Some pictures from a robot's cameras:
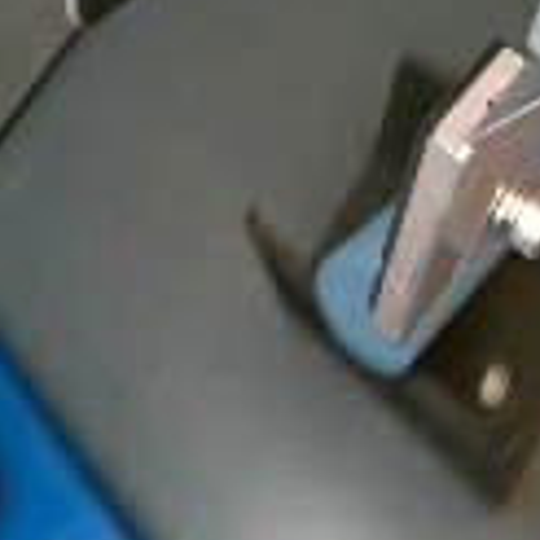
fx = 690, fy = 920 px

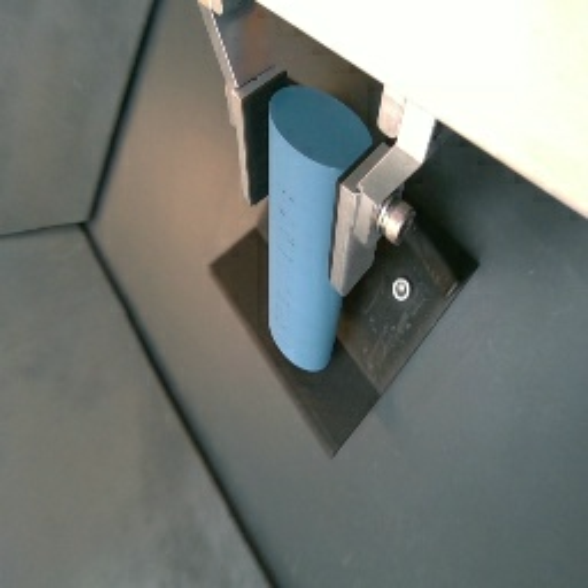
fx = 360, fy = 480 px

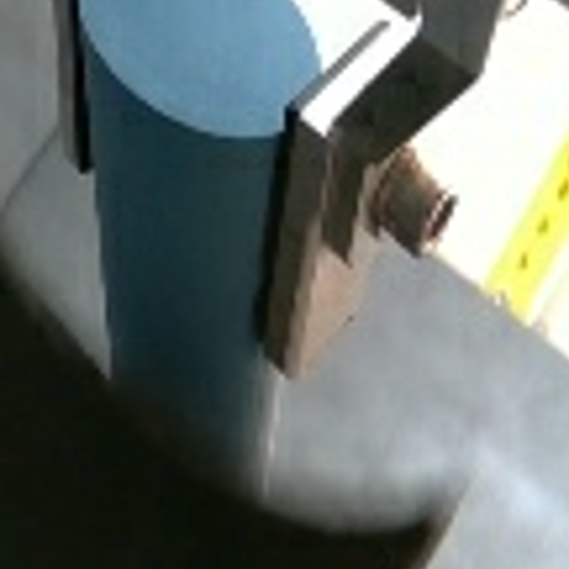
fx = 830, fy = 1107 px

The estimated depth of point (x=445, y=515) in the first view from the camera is 11.9 in.
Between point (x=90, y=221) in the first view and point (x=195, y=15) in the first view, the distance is 4.7 in.
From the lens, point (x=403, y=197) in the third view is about 4.5 in away.
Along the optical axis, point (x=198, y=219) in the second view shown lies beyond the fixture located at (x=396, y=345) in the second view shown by 3.4 in.
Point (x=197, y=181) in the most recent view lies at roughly 4.5 in from the camera.
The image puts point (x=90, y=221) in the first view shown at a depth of 15.6 in.
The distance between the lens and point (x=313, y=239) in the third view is 4.6 in.
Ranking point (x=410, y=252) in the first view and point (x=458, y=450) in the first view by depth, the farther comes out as point (x=458, y=450) in the first view.
